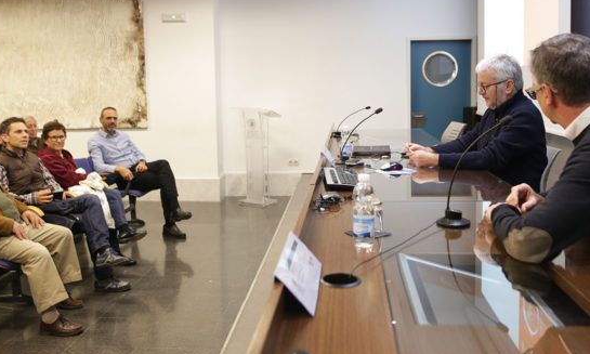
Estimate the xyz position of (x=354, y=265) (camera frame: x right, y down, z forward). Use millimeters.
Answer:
(161, 240, 1630)

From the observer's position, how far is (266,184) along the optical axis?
23.6 feet

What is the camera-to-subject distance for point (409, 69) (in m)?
7.08

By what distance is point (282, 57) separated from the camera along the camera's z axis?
282 inches

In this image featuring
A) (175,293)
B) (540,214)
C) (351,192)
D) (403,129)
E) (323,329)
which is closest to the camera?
(323,329)

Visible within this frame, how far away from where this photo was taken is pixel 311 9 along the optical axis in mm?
7077

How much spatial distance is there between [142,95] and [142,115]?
8.9 inches

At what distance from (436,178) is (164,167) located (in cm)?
297

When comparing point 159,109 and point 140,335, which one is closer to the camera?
point 140,335

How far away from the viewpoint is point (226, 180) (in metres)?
7.38

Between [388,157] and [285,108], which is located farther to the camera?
[285,108]

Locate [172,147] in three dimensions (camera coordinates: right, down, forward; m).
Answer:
(-1.44, -0.34, 7.13)

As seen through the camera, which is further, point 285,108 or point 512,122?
point 285,108

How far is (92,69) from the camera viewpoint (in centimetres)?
707

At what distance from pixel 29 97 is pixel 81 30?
3.31ft

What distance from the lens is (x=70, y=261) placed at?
3.42m

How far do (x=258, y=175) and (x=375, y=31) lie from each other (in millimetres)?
2172

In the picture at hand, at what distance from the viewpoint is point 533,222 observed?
1539 mm

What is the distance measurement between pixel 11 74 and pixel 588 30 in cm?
613

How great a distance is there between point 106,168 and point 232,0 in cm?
288

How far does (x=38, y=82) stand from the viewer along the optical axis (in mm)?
7146

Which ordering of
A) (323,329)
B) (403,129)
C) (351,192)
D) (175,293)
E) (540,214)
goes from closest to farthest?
(323,329)
(540,214)
(351,192)
(175,293)
(403,129)

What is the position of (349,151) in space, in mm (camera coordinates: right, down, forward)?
(386, -185, 4294)
